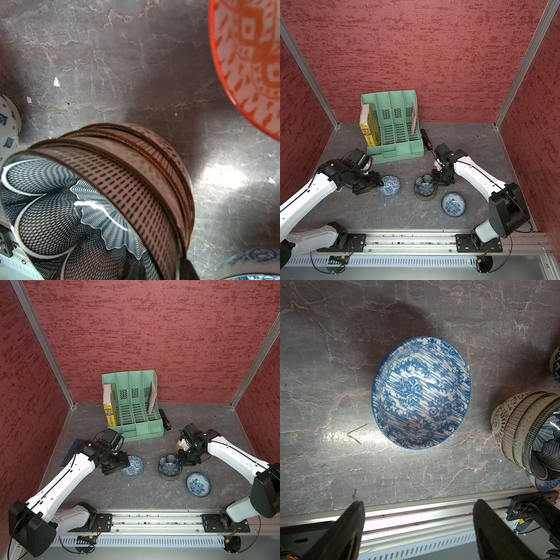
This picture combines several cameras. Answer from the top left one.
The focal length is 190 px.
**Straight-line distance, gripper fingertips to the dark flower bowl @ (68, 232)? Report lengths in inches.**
3.4 in.

